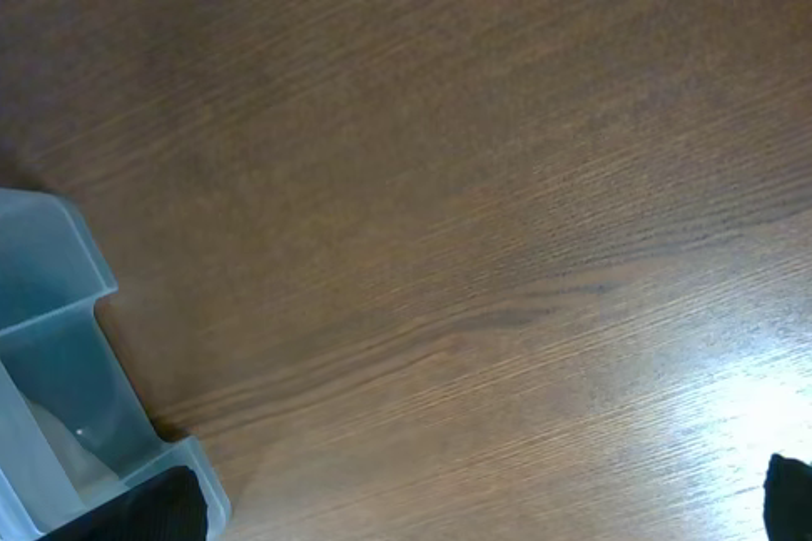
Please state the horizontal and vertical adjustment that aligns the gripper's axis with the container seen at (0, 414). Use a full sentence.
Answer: It's 19.3 cm to the left and 6.6 cm down in the gripper's frame.
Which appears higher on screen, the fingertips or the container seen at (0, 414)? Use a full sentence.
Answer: In the picture, the container seen at (0, 414) appears higher than the fingertips.
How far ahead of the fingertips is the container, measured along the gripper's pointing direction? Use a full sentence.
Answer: For the fingertips to be even with the container, the arm must advance 11.0 cm.
